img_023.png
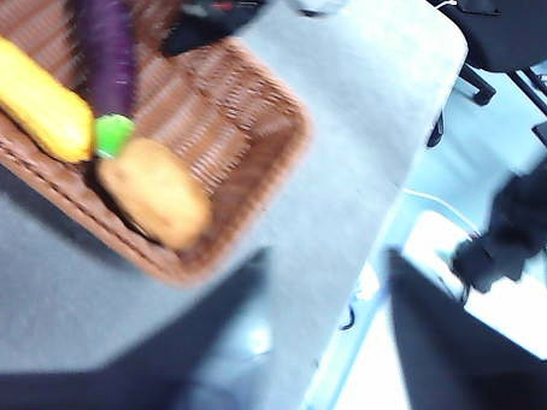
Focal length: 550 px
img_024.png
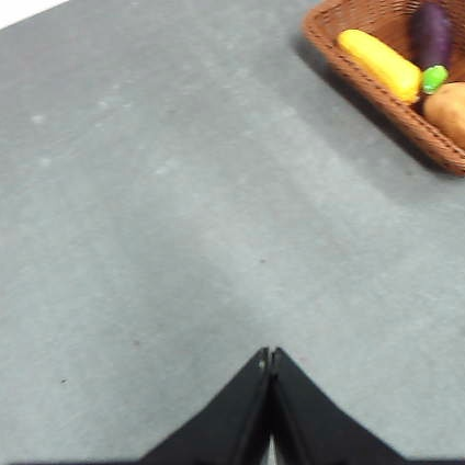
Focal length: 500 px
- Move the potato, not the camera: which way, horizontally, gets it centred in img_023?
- Right
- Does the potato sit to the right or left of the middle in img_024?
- Right
